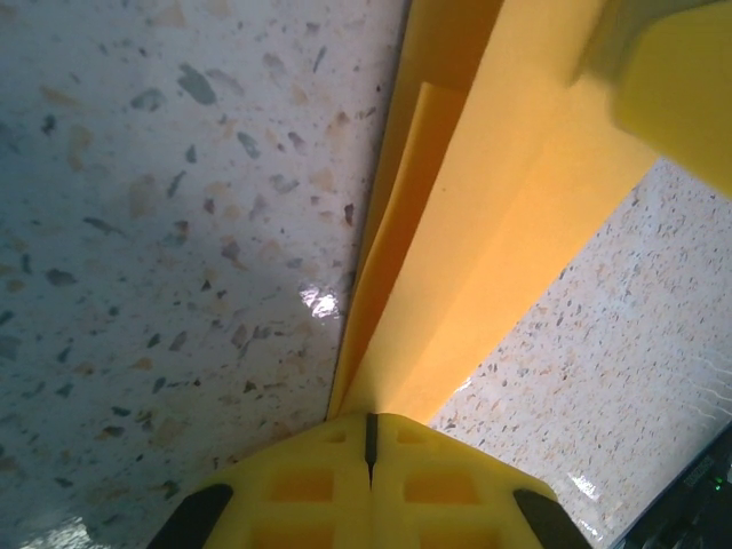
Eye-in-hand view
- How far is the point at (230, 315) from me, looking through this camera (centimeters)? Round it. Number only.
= 7
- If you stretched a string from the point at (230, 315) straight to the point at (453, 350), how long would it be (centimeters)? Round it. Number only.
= 5
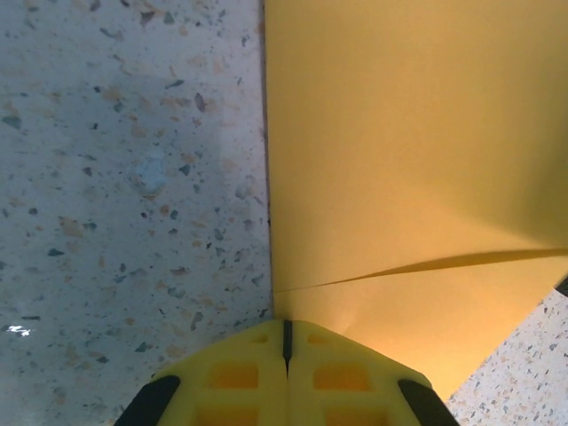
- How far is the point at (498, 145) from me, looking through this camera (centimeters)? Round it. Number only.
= 10
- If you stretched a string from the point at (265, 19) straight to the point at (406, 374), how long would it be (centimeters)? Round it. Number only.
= 8
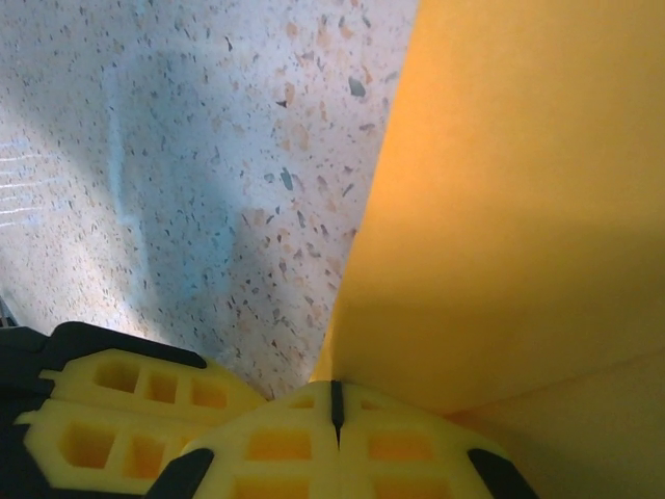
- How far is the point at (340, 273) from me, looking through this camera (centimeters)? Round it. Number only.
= 9
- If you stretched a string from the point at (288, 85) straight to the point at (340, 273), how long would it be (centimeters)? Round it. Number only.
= 4
